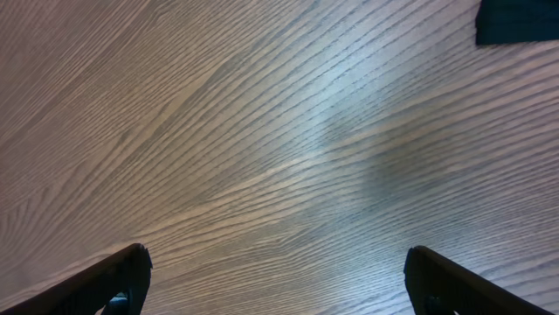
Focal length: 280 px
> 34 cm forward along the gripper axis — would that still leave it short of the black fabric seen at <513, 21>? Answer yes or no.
no
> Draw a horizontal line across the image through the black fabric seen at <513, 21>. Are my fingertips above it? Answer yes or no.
no
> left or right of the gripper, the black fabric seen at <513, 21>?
right
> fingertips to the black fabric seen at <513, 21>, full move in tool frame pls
right 17.6 cm, up 7.6 cm, forward 16.3 cm
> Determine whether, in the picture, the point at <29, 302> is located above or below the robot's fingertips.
below
